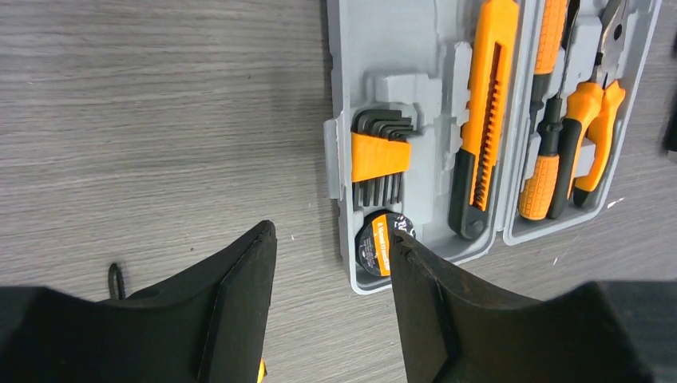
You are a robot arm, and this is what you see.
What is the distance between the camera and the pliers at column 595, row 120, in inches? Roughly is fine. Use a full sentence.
The estimated depth of the pliers at column 595, row 120 from the camera is 11 inches.

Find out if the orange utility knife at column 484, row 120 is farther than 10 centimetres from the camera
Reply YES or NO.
YES.

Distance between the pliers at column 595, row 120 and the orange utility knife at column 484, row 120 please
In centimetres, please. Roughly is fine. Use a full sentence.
Measured in 3D, the distance from the pliers at column 595, row 120 to the orange utility knife at column 484, row 120 is 12 centimetres.

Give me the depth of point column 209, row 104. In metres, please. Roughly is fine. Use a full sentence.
The distance between the lens and point column 209, row 104 is 0.17 metres.

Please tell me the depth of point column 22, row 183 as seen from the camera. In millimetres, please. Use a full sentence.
In this image, the depth of point column 22, row 183 is roughly 154 millimetres.

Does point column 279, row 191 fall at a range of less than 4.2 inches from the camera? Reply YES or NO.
NO.

